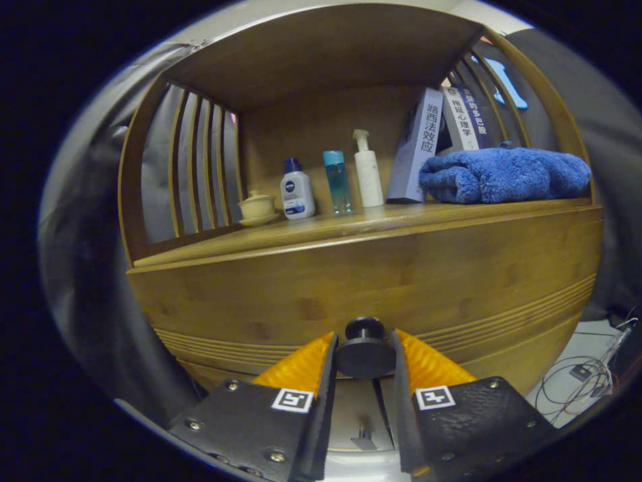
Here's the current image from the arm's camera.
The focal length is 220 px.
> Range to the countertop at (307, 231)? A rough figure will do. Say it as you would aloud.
Fifteen centimetres
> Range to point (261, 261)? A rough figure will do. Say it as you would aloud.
Fifteen centimetres
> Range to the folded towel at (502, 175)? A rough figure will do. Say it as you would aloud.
Twelve centimetres
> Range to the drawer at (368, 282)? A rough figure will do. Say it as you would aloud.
Fourteen centimetres
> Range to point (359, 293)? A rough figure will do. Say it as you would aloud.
Fourteen centimetres
